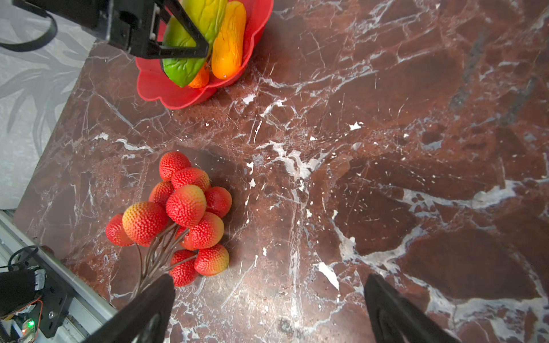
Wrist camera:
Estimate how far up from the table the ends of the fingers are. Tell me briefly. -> The tool tip's height over the table is 13.3 centimetres.
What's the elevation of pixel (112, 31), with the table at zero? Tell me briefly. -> Pixel (112, 31) is 16.0 centimetres above the table.
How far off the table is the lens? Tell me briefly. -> The lens's height over the table is 23.1 centimetres.
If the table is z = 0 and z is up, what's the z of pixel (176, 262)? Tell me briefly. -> Pixel (176, 262) is 3.8 centimetres above the table.
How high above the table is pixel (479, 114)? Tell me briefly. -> Measured up from the table, pixel (479, 114) is at 0.0 centimetres.
